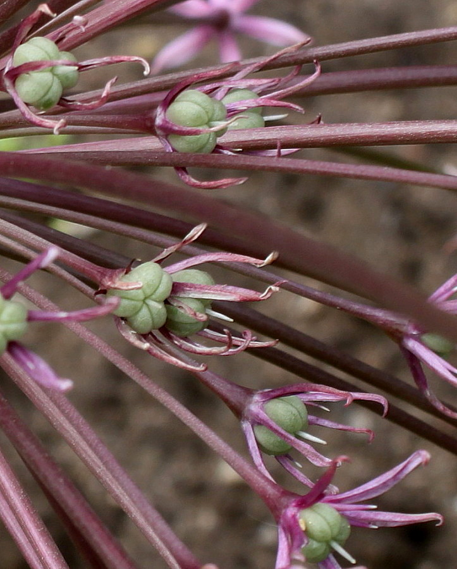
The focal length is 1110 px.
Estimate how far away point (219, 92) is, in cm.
9.3
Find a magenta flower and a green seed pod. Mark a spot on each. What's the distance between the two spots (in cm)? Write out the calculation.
Magenta flower: pixel (179, 305), depth ≈ 8.6 cm
Green seed pod: pixel (144, 298), depth ≈ 8.3 cm
Offset across the image ≈ 0.3 cm
Depth offset = 8.6 − 8.3 = 0.3 cm
Straight-line distance = √(offset across the image² + depth offset²) = √(0.3² + 0.3²) = 0.4 cm
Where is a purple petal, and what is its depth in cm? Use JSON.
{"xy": [382, 480], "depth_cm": 8.9}
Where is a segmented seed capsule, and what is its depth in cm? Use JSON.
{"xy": [44, 78], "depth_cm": 8.4}
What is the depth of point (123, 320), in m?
0.085
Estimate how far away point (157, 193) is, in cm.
7.0
